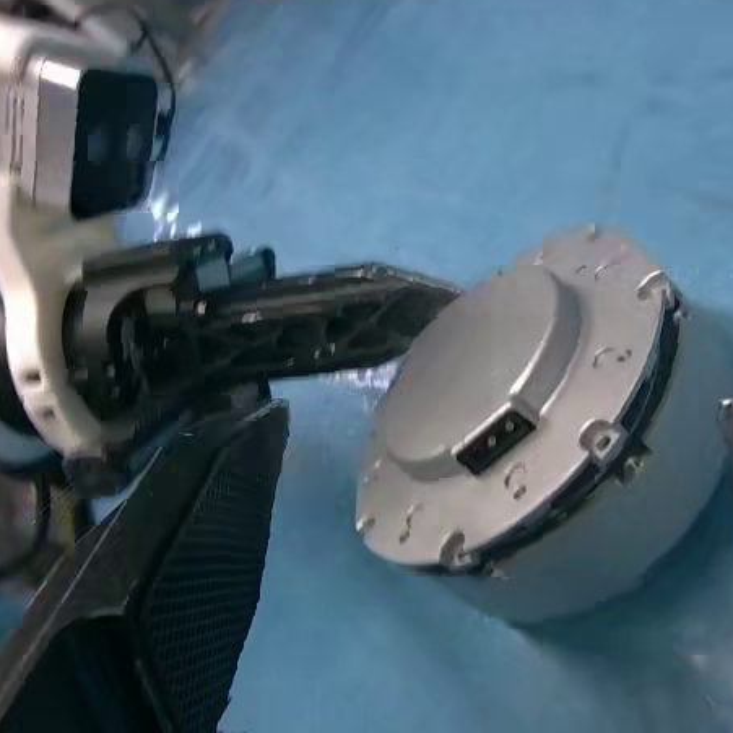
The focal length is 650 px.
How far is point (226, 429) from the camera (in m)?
0.084
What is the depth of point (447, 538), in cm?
13.0
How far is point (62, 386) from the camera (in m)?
0.162
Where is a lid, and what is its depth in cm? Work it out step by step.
Location: (486, 386)
Endpoints: (358, 520), (664, 275)
Size in pixels = √((664 - 358)² + (520 - 275)²) = 392 px
True size ≈ 9.0 cm
Distance = focal length × true size / size in pixels = 650 × 9.0 / 392 = 14.9 cm
